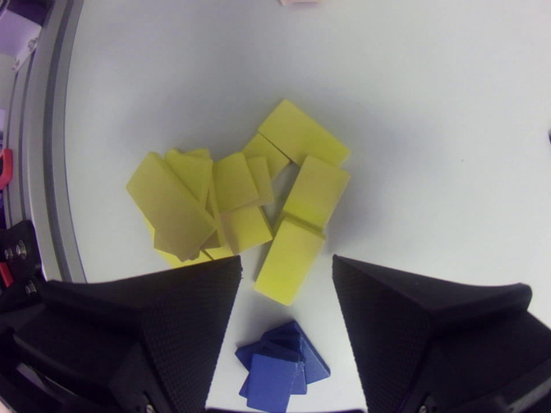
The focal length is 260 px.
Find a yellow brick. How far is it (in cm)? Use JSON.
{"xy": [293, 132], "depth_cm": 12.2}
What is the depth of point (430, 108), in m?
0.117
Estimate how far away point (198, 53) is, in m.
0.135
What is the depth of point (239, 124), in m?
0.131
